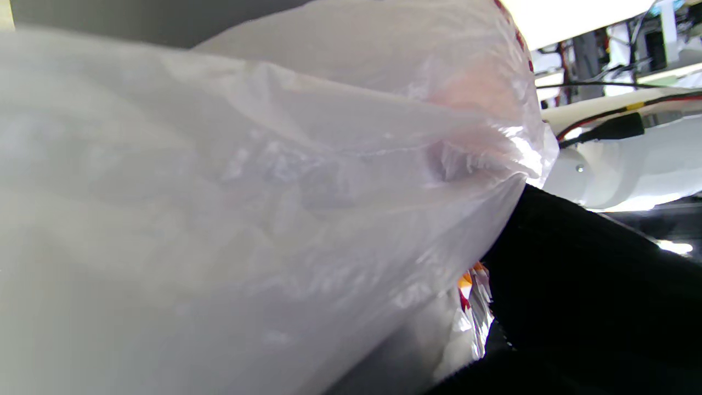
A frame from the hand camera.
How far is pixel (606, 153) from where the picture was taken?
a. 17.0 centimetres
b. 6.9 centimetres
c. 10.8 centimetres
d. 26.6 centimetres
d.
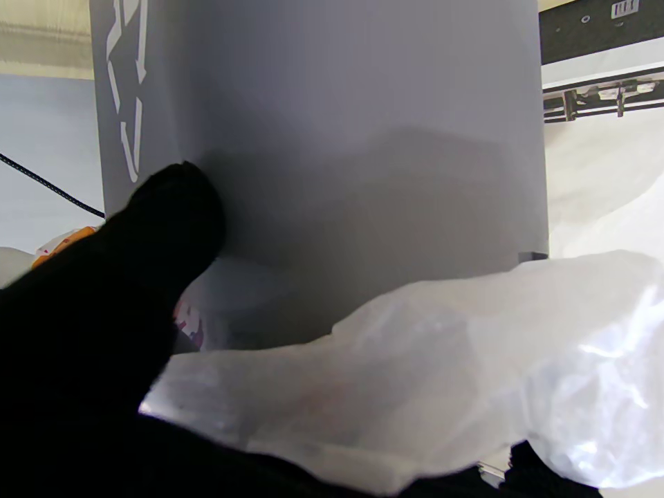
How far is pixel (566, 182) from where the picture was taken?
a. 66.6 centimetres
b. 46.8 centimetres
b.
